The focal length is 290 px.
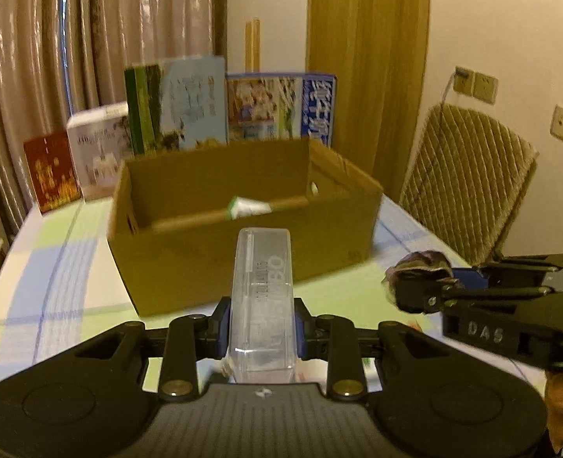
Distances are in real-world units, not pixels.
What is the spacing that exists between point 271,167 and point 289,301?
1.369 ft

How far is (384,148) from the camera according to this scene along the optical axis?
99.8 centimetres

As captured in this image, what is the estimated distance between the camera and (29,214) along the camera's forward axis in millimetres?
488

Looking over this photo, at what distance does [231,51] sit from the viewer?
3.940 feet

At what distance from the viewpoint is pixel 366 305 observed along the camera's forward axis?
37.4 centimetres

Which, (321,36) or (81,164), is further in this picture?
(321,36)

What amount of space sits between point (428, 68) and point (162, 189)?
99.8 cm

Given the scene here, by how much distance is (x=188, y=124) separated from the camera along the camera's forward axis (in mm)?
558

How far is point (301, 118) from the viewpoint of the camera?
2.251ft

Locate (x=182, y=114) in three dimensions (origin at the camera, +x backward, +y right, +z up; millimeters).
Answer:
(-538, -198, 235)

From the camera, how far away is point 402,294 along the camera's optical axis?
0.191 metres

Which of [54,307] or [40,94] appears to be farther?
[40,94]

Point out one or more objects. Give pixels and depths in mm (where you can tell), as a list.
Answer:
- scrunchie [420, 260]: 189 mm
- open cardboard box [186, 265]: 305 mm
- clear plastic case [262, 298]
- quilted chair [462, 180]: 802 mm

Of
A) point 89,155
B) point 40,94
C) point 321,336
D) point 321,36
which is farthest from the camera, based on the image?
point 40,94

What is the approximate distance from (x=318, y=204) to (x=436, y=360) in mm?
272

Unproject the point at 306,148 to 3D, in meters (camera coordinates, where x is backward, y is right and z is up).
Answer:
(-0.527, 0.047, 0.148)

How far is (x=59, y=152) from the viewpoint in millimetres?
463

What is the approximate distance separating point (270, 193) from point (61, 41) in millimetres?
1331
